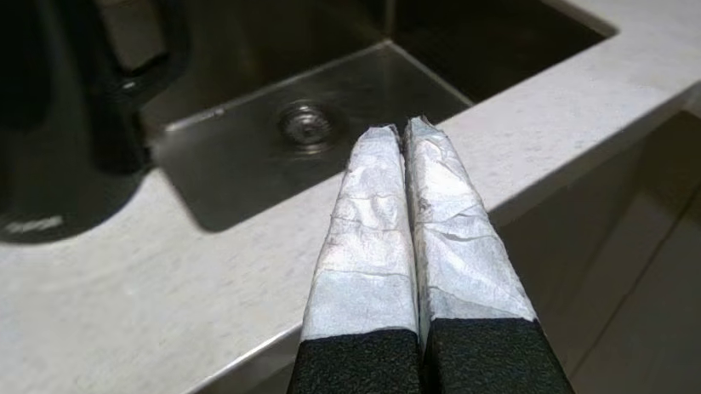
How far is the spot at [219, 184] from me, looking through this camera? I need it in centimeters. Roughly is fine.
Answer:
69
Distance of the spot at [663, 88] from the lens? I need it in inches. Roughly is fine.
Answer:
21
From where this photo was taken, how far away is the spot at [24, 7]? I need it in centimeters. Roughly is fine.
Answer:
28
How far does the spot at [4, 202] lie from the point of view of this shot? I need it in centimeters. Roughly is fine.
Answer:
35
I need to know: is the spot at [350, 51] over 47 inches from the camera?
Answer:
No.
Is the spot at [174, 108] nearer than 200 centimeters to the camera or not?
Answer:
Yes.
